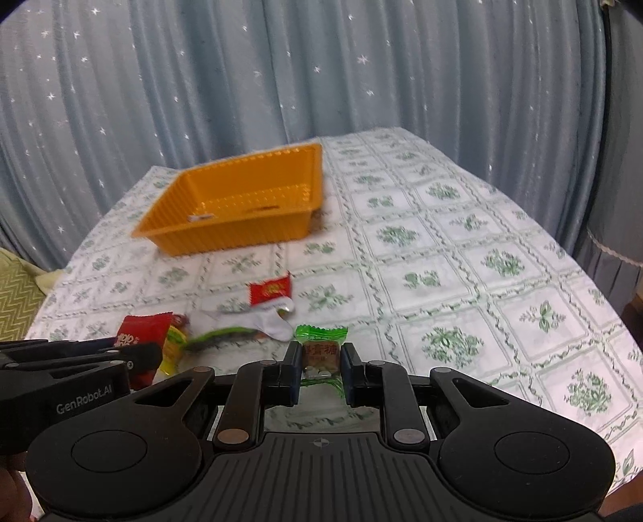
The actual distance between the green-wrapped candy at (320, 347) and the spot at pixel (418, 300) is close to 17.1 cm.
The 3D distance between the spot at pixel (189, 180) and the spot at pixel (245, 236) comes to 23.1 cm.
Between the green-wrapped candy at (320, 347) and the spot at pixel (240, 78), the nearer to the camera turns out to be the green-wrapped candy at (320, 347).
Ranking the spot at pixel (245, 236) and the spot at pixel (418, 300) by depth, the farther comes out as the spot at pixel (245, 236).
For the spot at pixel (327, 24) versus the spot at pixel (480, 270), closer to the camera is the spot at pixel (480, 270).
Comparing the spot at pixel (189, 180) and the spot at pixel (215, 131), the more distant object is the spot at pixel (215, 131).
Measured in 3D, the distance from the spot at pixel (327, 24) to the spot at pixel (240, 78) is 29.5 cm.
